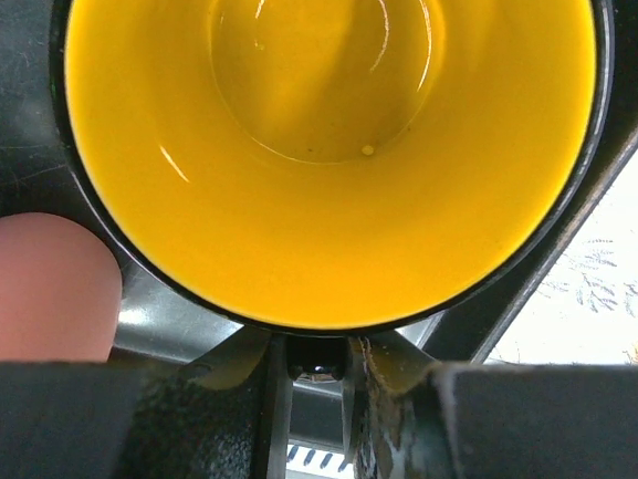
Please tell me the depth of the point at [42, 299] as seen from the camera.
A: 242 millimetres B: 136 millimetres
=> B
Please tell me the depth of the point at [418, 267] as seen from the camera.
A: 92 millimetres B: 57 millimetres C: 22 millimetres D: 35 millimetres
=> A
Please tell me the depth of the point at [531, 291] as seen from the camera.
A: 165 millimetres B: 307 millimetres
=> A
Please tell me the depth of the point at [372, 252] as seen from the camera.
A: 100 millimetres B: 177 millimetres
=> A
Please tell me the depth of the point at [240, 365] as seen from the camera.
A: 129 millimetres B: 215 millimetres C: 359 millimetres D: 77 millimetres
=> D
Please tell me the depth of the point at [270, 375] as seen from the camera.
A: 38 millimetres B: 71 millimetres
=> B
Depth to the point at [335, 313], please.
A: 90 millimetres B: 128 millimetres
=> A
